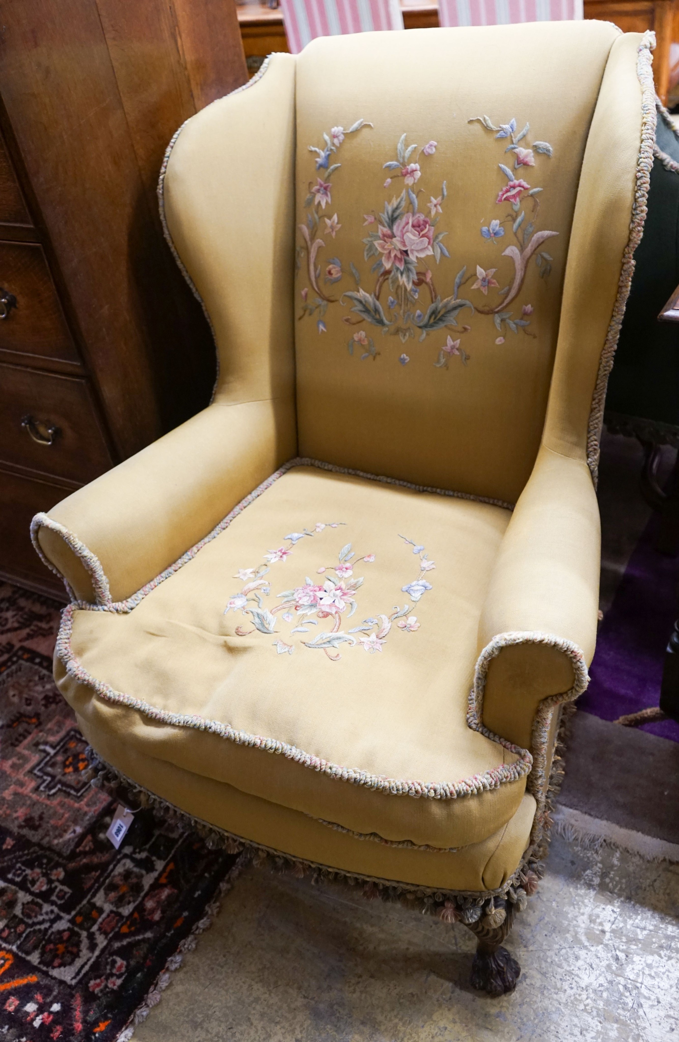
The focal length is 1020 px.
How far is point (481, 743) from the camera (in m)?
1.205
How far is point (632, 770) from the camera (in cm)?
160.3
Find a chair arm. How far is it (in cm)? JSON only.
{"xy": [539, 600], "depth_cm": 117.1}
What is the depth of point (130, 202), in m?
1.574
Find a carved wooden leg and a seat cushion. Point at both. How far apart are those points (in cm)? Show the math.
Carved wooden leg: pixel (494, 956), depth ≈ 134.5 cm
Seat cushion: pixel (315, 662), depth ≈ 130.2 cm
Gap across the image ≈ 45.7 cm
Depth gap = 134.5 - 130.2 = 4.3 cm
Straight-line distance = sqrt(gap across the image^2 + depth gap^2) = sqrt(45.7^2 + 4.3^2) = 45.9 cm
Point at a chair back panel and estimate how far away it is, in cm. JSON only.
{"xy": [436, 246], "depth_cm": 149.6}
